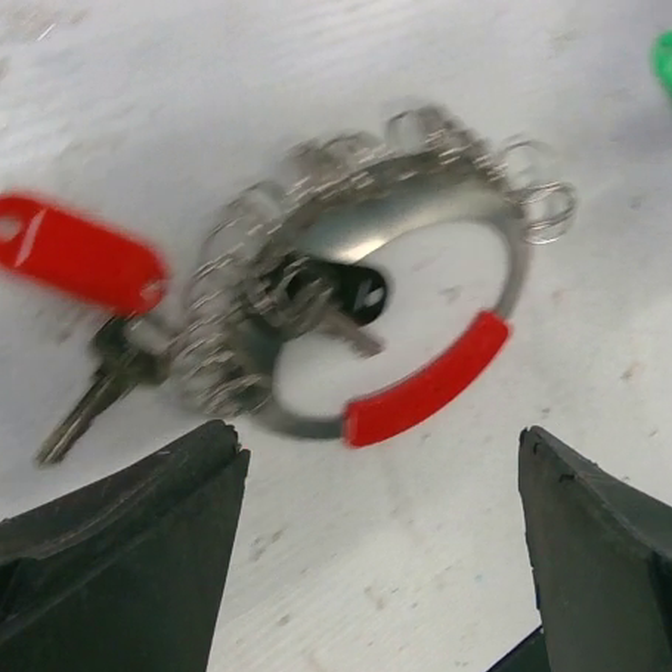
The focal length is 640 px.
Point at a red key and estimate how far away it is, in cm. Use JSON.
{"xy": [55, 247], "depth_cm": 16.8}
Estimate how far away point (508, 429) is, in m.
0.276
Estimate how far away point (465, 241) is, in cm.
24.4
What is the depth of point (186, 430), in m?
0.202
